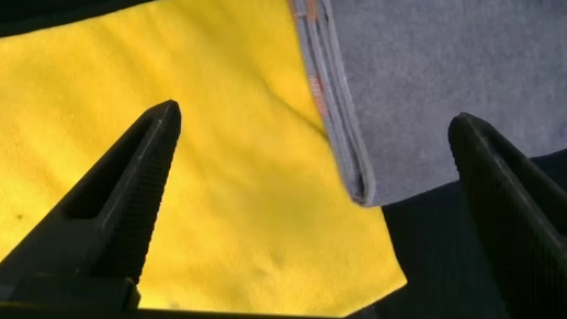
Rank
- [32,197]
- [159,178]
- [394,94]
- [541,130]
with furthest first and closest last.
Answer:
[541,130], [394,94], [32,197], [159,178]

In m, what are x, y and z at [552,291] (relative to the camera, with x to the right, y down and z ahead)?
(0.059, 0.029, 0.078)

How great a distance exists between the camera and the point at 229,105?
263mm

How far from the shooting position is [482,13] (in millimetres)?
294

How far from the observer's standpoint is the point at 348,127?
278mm

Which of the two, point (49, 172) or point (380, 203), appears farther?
point (380, 203)

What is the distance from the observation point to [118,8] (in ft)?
0.812

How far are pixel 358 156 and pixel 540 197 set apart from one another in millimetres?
189

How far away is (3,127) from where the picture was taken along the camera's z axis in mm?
230

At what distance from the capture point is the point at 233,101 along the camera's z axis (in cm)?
26.3

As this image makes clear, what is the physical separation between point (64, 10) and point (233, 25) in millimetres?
117

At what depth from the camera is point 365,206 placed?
28.4cm

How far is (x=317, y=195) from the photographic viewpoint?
27.8 cm

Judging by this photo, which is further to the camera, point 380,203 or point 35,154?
point 380,203

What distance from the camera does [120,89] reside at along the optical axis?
0.812 ft

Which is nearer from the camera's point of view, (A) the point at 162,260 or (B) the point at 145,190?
(B) the point at 145,190

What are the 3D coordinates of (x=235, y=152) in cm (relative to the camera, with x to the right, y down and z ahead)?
(-3.6, -0.5, 26.4)

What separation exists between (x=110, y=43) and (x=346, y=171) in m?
0.198

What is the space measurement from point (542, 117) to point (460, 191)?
10.3 centimetres

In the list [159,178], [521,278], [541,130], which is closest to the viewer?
[521,278]

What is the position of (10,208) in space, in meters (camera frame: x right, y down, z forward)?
(-0.182, 0.033, 0.231)

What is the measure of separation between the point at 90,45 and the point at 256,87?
4.71 inches

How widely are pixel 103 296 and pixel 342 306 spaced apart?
24.9 centimetres
